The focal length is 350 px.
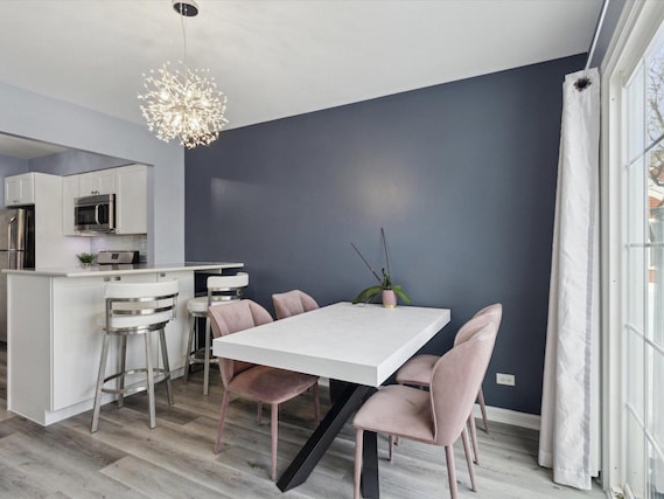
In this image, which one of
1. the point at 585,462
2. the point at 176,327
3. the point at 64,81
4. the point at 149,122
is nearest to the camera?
the point at 585,462

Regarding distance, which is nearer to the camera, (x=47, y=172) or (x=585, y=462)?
(x=585, y=462)

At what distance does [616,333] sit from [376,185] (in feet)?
6.47

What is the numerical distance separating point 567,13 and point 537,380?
232cm

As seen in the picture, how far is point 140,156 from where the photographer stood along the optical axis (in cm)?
382

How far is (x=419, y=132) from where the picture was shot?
289cm

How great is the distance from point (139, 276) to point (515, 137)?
3238 millimetres

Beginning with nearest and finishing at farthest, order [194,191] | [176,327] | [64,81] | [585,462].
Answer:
[585,462]
[64,81]
[176,327]
[194,191]

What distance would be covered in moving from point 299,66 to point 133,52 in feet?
3.63

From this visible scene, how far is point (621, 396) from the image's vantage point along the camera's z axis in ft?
5.82

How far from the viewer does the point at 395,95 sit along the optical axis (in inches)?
118

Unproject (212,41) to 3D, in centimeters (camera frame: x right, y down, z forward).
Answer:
(-76, -133, 229)

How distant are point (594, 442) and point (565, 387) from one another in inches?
12.4

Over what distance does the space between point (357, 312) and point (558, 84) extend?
212 centimetres

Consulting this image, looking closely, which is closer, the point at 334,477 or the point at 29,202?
the point at 334,477

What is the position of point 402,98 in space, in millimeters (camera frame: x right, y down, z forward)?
(593, -1270, 2963)

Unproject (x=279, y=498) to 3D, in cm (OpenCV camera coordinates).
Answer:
(-26, 124, 177)

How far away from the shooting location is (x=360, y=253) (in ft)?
10.4

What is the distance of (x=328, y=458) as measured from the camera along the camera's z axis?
2.13 meters

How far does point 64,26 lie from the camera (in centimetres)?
214

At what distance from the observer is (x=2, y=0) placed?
6.34 feet

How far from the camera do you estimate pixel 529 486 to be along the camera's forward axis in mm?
1840

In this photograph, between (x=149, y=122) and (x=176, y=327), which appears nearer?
(x=149, y=122)
